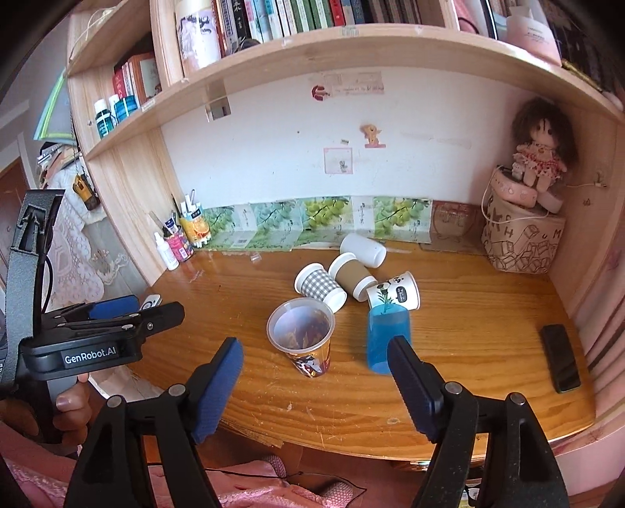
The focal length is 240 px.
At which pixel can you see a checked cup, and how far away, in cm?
(320,284), 44.1 cm

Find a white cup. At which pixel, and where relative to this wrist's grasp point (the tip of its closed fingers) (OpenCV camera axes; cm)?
(363, 250), offset (10.0, -9.3, 38.6)

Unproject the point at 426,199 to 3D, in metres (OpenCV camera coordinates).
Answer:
(0.281, -0.195, 0.550)

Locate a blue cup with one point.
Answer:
[387, 337]

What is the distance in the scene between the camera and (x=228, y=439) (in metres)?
0.90

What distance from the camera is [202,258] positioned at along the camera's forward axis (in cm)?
69.5

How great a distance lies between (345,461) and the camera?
77.7 centimetres

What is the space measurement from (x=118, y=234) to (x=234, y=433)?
0.98m

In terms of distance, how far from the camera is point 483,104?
340 millimetres

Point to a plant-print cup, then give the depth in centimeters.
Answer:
(395, 296), 39.8 centimeters

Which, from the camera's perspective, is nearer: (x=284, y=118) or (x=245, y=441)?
(x=284, y=118)

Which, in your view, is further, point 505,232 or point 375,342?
point 505,232

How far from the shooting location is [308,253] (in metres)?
0.62

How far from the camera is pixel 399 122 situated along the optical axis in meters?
0.45

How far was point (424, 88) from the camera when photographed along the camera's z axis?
1.212ft

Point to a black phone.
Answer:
(559,358)

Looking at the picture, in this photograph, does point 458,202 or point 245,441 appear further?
point 245,441

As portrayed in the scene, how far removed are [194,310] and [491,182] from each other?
782 millimetres

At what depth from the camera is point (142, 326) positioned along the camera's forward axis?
118 mm

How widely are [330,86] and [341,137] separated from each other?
0.14 m

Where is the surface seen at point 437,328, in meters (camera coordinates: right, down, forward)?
(0.220, 0.095, 0.392)

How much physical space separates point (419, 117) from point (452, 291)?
394 millimetres

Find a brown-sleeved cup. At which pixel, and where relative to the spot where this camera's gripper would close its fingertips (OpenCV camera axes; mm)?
(351, 275), offset (66, -38, 324)
